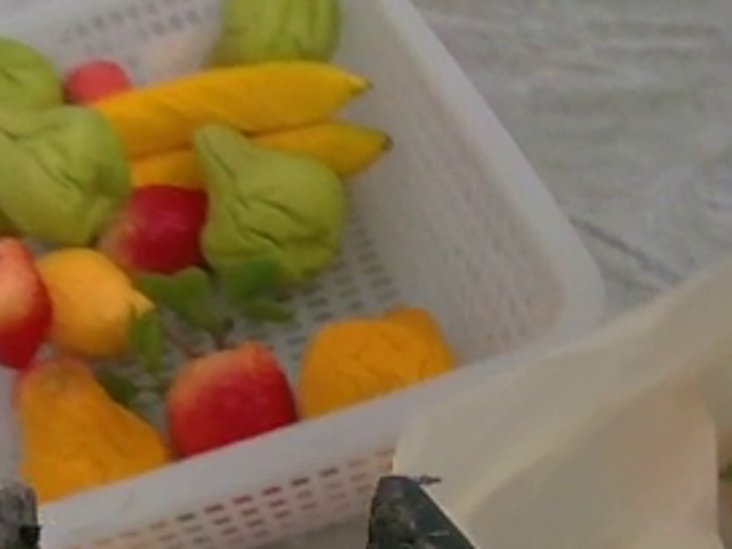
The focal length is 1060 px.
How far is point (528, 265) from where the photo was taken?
39.2cm

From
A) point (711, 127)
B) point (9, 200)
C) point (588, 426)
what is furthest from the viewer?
point (711, 127)

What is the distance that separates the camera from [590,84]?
606 mm

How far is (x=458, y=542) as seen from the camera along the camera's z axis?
0.274 feet

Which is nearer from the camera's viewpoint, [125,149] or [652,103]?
[125,149]

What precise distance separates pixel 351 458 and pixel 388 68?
8.89 inches

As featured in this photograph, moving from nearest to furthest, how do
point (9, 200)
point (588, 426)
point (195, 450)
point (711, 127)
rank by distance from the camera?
point (588, 426), point (195, 450), point (9, 200), point (711, 127)

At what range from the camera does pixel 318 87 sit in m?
0.511

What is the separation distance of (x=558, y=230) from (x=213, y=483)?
14.8cm

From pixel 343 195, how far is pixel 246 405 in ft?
0.404

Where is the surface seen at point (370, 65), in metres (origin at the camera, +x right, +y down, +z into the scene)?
(0.001, -0.104, 0.525)

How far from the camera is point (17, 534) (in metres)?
0.083

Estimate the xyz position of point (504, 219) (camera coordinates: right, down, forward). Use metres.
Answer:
(0.050, -0.021, 0.408)

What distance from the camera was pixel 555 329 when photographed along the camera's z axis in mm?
351

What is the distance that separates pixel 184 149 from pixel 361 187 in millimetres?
95

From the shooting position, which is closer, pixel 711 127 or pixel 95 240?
pixel 95 240

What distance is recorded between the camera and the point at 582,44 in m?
0.634

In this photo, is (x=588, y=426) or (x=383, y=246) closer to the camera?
(x=588, y=426)

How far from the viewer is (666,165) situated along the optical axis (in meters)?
0.551

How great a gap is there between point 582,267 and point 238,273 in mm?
172

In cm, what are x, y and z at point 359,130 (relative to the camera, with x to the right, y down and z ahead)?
(-0.4, -6.9, 50.9)

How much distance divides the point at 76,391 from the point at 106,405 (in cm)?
1.5

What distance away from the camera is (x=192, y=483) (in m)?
0.330
